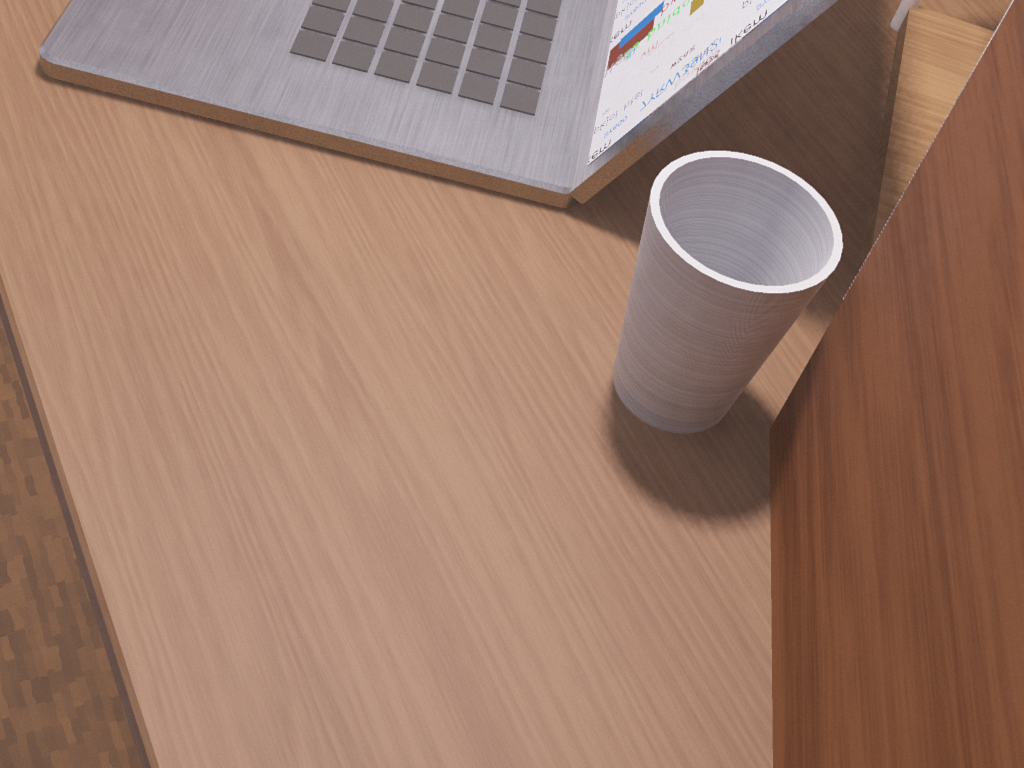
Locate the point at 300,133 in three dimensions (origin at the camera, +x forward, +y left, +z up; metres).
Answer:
(0.558, 0.089, 0.106)

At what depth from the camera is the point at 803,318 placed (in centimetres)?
55.5

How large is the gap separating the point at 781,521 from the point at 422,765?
6.17 inches

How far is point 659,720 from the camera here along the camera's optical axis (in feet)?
1.40

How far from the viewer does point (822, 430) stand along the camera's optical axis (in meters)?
0.45

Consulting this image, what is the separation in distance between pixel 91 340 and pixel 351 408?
0.318 ft

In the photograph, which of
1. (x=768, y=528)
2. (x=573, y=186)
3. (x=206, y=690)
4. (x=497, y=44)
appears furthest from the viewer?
(x=497, y=44)

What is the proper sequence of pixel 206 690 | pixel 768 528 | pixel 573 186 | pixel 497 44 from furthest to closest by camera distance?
pixel 497 44, pixel 573 186, pixel 768 528, pixel 206 690

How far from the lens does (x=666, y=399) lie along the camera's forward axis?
486 millimetres

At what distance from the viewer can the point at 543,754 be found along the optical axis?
41.1cm

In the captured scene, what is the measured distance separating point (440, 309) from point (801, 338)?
151mm

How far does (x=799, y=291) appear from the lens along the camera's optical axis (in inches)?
17.00

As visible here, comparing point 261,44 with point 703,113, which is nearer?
point 261,44

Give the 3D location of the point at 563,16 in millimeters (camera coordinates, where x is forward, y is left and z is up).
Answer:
(636, -25, 177)

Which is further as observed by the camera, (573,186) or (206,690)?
(573,186)

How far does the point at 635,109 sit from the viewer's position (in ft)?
1.80

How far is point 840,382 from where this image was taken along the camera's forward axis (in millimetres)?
439

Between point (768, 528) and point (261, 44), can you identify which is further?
point (261, 44)

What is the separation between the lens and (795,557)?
0.45 m

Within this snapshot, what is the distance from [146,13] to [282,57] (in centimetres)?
6.3

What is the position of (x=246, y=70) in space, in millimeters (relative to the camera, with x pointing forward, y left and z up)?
(568, 114, 135)

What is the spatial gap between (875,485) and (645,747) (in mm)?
112

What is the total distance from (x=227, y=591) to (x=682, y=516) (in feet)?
0.54
